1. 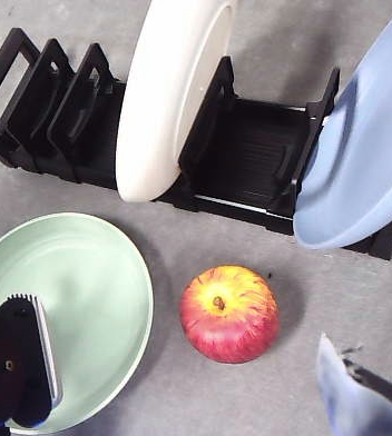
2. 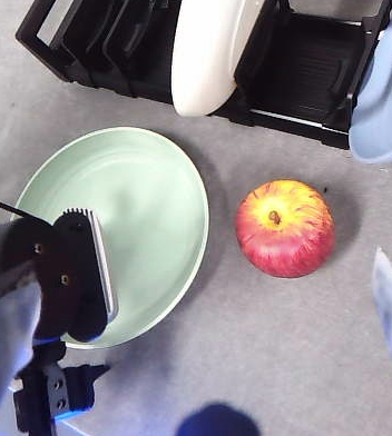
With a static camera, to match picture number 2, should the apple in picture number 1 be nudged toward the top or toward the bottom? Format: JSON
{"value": "toward the top"}

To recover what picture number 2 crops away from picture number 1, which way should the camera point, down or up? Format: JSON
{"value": "up"}

